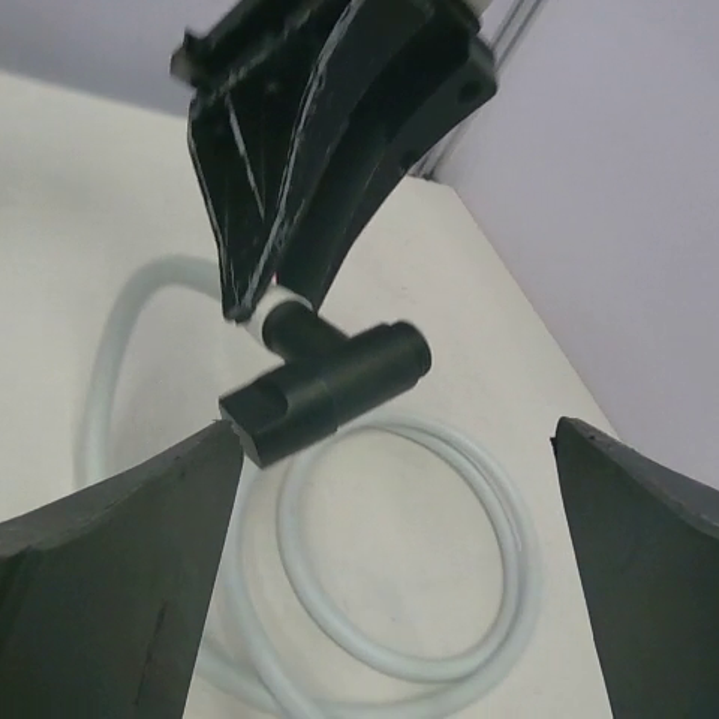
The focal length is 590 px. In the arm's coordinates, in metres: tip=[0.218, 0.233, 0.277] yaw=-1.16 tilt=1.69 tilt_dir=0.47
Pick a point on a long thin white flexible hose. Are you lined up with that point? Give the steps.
Long thin white flexible hose: pixel (463, 677)
Where the gripper would land, going straight down: (165, 715)
Error right in the image ≈ 0.191 m
Error up in the image ≈ 0.050 m
Image right, in the arm's axes = (cos(yaw), sin(yaw)) = (cos(-1.16), sin(-1.16)) = (0.399, -0.917)
Image up, in the arm's axes = (-sin(yaw), cos(yaw)) = (0.917, 0.399)
Move = error right × image right + error up × image up = 0.191 × (0.399, -0.917) + 0.050 × (0.917, 0.399) = (0.122, -0.155) m
Target = tip + move = (0.218, 0.233) + (0.122, -0.155) = (0.340, 0.078) m
Length of the move = √(0.122² + (-0.155)²) = 0.197 m
Lined up (within 0.02 m)? 0.197 ≥ 0.02, so no
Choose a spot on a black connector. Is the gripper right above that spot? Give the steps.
Black connector: pixel (333, 378)
Where the gripper would land, going straight down: (165, 715)
Error right in the image ≈ -0.015 m, ignoring height (the point only appears right of the landing spot because of the viewpoint)
Error up in the image ≈ 0.024 m
Image right, in the arm's axes = (cos(yaw), sin(yaw)) = (cos(-1.16), sin(-1.16)) = (0.399, -0.917)
Image up, in the arm's axes = (-sin(yaw), cos(yaw)) = (0.917, 0.399)
Move = error right × image right + error up × image up = -0.015 × (0.399, -0.917) + 0.024 × (0.917, 0.399) = (0.016, 0.023) m
Target = tip + move = (0.218, 0.233) + (0.016, 0.023) = (0.234, 0.256) m
Length of the move = √(0.016² + 0.023²) = 0.028 m
Lined up (within 0.02 m)? 0.028 ≥ 0.02, so no
